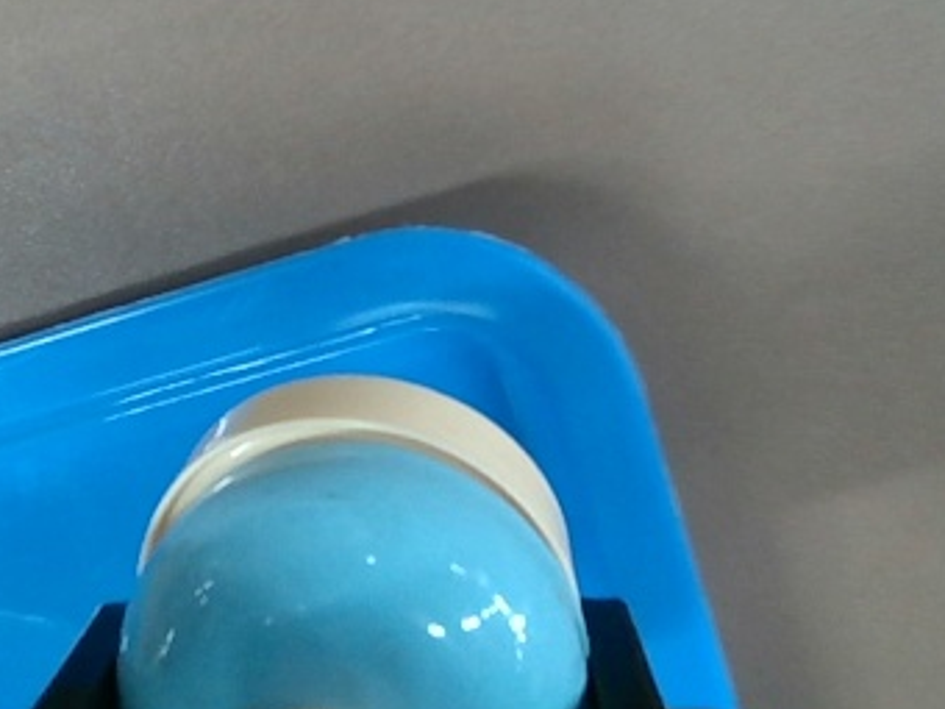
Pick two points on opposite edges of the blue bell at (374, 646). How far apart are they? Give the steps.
True size ≈ 5.6 cm
Edges: (124, 627), (587, 664)
Apparent size = √((587 − 124)² + (664 − 627)²) = 464 px
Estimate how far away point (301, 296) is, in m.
0.179
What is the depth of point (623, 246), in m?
0.205
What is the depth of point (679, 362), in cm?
20.9
